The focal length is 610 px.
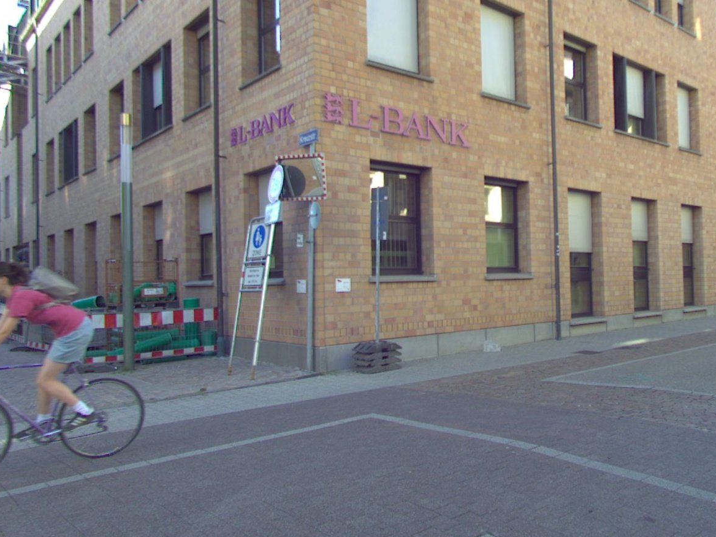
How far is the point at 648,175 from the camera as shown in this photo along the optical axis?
54.6 ft

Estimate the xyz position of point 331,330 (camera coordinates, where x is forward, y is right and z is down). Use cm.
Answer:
(1015, -41, 99)

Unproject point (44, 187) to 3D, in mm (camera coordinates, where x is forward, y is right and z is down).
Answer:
(27005, -13011, -3274)

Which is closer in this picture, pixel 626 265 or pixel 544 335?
pixel 544 335

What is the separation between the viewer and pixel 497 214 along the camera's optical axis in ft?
44.3

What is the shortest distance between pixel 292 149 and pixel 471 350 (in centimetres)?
516

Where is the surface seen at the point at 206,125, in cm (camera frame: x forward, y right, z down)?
(1357, -324, -299)

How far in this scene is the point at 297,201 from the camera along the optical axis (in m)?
9.96

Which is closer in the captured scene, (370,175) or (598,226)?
(370,175)

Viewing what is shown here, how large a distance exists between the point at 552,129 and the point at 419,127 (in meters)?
4.25

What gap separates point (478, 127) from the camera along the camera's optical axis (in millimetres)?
12419

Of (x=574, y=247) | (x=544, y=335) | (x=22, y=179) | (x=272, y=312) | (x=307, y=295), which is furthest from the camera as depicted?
(x=22, y=179)

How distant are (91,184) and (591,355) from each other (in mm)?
16931

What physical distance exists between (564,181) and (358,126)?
6.19 metres

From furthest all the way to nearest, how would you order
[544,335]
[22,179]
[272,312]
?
[22,179], [544,335], [272,312]

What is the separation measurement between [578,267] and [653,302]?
371cm

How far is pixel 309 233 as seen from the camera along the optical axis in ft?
33.1

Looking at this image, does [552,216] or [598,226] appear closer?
[552,216]

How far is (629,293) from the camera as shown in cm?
1584

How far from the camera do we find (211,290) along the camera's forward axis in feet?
43.8

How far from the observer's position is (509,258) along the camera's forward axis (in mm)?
13799

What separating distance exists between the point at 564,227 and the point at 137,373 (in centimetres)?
962

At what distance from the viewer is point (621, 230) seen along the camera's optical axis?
51.4 feet
